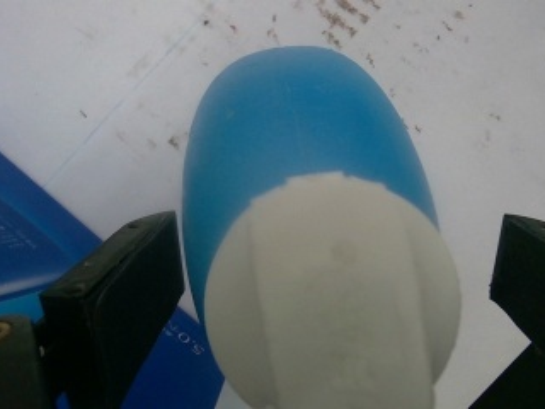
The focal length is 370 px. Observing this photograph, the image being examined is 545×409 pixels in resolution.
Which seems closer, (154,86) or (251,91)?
(251,91)

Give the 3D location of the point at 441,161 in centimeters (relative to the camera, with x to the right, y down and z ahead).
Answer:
(10.8, -2.8, 22.7)

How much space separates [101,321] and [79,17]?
0.231 m

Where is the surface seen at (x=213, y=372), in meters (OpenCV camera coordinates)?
(-0.032, 0.091, 0.203)

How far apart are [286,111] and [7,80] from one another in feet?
0.800

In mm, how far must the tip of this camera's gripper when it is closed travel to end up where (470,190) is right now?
160

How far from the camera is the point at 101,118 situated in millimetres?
234

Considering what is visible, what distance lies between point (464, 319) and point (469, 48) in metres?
0.174

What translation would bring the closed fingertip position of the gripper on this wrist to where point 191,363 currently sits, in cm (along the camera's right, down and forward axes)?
(-6.0, 7.6, 8.3)

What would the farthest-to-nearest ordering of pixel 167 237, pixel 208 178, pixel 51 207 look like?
1. pixel 51 207
2. pixel 167 237
3. pixel 208 178

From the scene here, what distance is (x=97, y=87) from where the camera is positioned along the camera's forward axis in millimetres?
233

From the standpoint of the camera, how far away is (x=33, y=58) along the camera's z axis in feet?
0.769

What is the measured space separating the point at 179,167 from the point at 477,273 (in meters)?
0.202

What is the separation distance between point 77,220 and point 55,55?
102 millimetres

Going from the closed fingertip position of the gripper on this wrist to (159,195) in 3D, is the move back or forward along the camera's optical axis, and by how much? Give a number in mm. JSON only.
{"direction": "forward", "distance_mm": 123}

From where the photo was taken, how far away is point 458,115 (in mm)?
226

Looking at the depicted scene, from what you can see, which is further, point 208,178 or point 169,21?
point 169,21

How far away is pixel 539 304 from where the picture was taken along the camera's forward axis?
0.250 ft

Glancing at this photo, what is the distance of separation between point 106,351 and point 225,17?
214mm

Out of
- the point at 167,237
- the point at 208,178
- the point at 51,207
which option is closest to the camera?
the point at 208,178

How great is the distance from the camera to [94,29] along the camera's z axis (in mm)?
232

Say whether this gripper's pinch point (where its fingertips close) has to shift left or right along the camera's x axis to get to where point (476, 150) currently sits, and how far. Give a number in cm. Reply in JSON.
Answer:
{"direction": "right", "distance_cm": 11.1}

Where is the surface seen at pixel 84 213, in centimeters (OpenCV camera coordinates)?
(-11.6, 0.6, 23.7)

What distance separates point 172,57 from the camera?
231 millimetres

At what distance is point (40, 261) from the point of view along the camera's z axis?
6.86 inches

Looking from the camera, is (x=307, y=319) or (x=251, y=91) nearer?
(x=307, y=319)

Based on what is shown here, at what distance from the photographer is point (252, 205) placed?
5.0 centimetres
